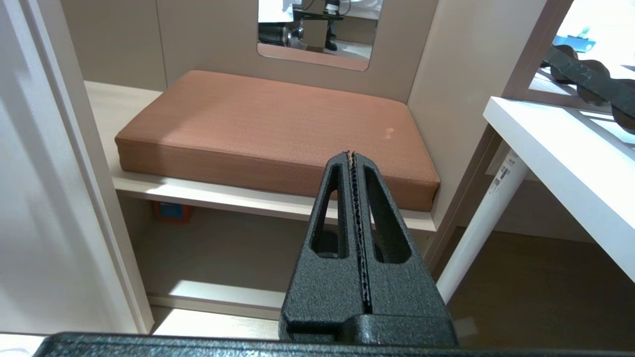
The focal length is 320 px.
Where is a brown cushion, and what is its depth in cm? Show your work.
Location: (278, 118)
Opposite edges: (135, 116), (430, 158)
Apparent size = √((430 − 135)² + (158 − 116)²) = 298 px
Actual size ≈ 66.7 cm
Distance from the camera = focal length × actual size ÷ apparent size = 320 × 66.7 ÷ 298 = 71.6 cm
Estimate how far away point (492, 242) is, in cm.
123.1
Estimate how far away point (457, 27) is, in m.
0.706
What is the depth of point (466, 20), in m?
0.663
